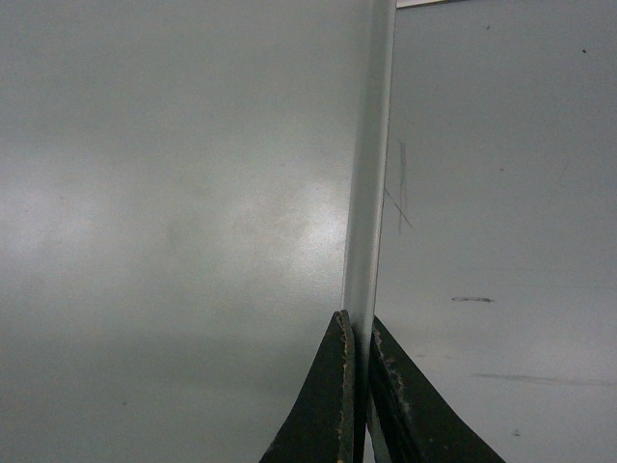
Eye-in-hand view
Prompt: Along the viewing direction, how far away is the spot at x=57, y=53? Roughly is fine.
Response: It's about 6 inches away.

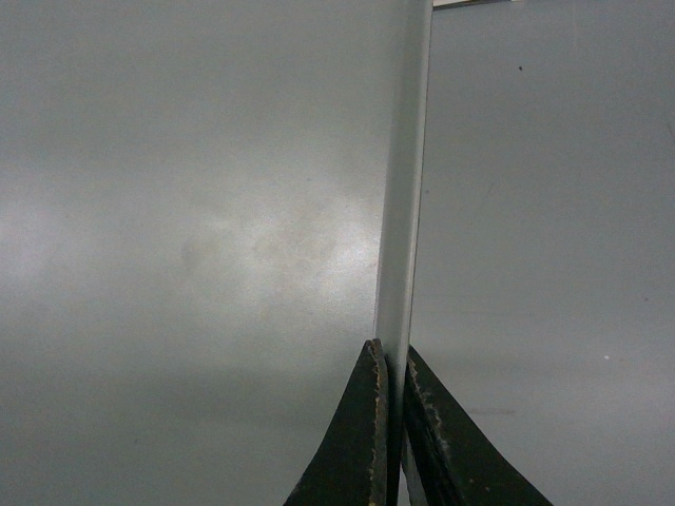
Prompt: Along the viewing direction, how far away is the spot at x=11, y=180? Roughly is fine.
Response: It's about 6 inches away.

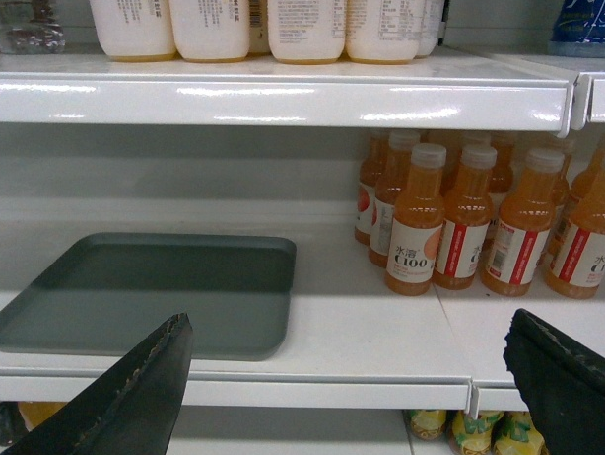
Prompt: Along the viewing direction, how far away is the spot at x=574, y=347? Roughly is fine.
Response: It's about 3 inches away.

